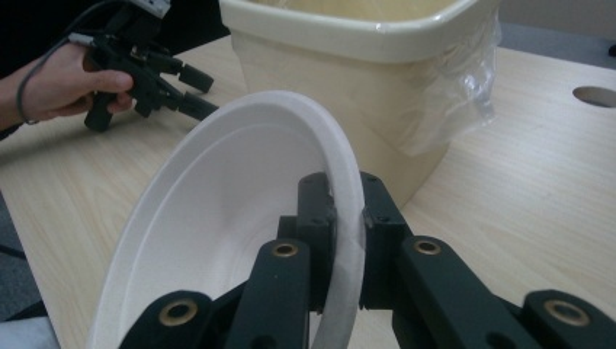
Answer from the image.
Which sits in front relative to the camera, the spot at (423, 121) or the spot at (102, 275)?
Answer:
Closer: the spot at (423, 121)
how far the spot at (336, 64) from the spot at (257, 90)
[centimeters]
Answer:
Best guess: 8.8 cm.
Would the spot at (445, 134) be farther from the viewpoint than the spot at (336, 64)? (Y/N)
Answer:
Y
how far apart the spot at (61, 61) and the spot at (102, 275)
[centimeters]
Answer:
The distance is about 22.7 cm.
